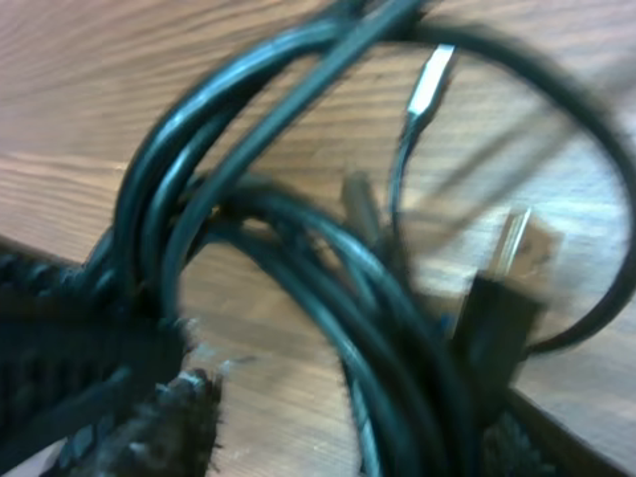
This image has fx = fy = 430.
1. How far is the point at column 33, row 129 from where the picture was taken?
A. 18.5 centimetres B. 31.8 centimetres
B
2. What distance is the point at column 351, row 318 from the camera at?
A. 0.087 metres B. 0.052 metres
A
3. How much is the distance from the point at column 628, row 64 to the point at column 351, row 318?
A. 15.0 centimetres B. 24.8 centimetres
A
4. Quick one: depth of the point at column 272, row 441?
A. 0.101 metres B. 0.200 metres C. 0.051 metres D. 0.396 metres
B
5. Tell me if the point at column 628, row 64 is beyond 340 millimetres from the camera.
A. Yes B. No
B
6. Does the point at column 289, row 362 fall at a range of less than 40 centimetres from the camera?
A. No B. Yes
B
